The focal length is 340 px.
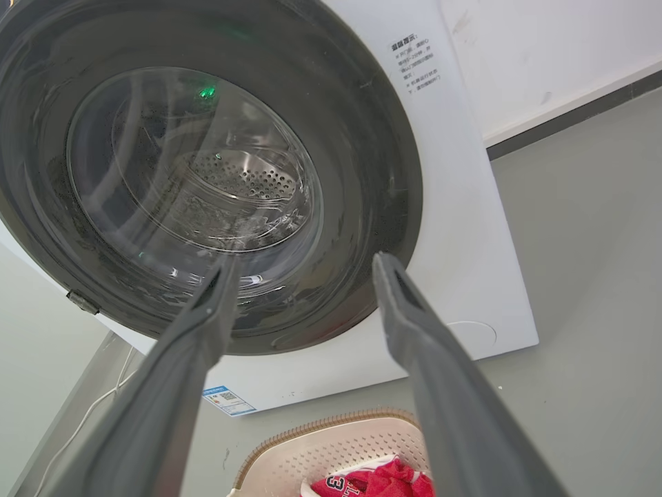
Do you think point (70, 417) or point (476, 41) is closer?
point (476, 41)

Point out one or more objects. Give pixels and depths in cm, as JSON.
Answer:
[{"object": "basket", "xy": [337, 435], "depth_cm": 50.2}]

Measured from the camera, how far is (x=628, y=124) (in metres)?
0.837

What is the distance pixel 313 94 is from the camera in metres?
0.289

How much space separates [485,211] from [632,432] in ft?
1.140

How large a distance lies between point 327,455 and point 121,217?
0.463 meters

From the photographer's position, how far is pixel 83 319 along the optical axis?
1315mm

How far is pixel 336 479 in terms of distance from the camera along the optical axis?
513mm

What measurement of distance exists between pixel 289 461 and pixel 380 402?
0.630 ft

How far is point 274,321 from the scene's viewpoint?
47.8 centimetres

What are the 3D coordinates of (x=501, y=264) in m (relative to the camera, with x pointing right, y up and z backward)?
(0.216, -0.020, -0.453)

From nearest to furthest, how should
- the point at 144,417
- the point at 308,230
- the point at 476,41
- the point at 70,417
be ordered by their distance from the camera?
the point at 144,417, the point at 308,230, the point at 476,41, the point at 70,417

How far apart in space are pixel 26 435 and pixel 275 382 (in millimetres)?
1197

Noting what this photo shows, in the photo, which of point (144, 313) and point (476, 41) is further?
point (476, 41)

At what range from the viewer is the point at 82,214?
15.79 inches

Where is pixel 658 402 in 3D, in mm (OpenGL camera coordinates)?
(421, -198, -454)

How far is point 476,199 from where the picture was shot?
389mm

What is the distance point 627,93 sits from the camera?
0.884 metres
